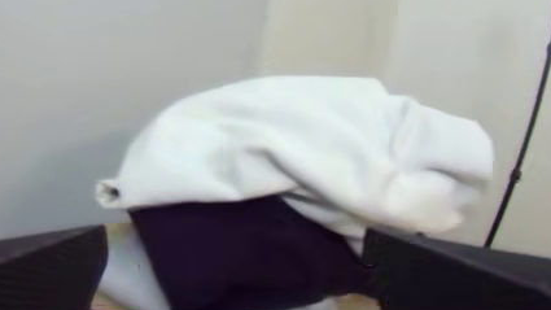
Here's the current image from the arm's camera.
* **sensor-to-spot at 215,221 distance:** 30cm
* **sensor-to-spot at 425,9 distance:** 155cm
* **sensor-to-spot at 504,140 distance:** 150cm
